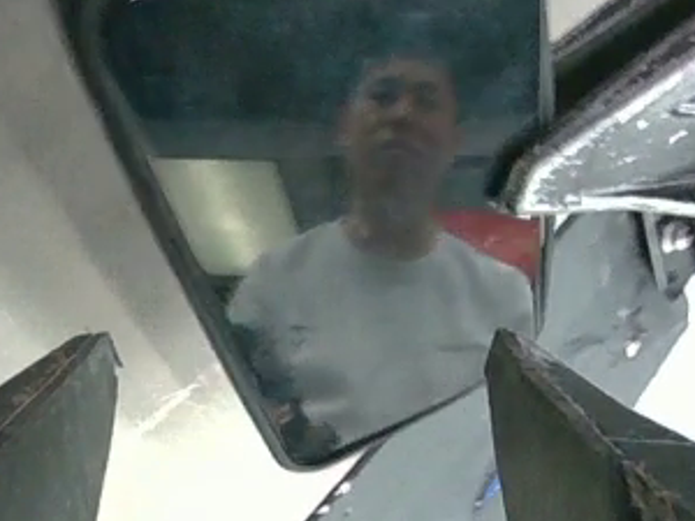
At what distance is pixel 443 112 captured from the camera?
0.157 meters

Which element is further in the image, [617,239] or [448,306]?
[617,239]

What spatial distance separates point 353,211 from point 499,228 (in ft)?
0.118

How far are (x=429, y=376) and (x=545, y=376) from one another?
0.086m

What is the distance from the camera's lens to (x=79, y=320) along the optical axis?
0.211m

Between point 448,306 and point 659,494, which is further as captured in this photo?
point 448,306

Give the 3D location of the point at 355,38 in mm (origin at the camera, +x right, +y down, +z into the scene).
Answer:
(1, -34, 138)

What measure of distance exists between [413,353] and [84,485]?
0.088m

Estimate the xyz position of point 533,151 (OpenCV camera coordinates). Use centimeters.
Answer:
(3.5, -2.1, 17.3)

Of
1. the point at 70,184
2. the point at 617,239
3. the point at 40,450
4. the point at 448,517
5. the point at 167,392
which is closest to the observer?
the point at 40,450

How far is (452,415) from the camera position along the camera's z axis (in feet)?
1.082

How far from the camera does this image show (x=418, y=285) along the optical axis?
0.186m

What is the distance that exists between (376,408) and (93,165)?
86 mm

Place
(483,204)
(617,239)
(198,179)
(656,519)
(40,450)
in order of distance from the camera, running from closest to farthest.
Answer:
(656,519) → (40,450) → (198,179) → (483,204) → (617,239)

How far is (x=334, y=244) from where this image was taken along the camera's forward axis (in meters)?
0.168

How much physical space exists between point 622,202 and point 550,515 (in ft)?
0.302

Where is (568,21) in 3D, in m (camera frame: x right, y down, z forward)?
(0.082, -0.088, 0.338)

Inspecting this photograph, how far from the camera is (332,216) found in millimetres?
163

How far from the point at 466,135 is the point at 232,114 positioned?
4.7cm

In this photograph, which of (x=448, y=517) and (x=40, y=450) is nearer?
(x=40, y=450)

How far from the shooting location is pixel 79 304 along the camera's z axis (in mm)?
210

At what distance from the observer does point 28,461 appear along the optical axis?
0.337 ft

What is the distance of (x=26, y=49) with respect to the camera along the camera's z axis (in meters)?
0.189
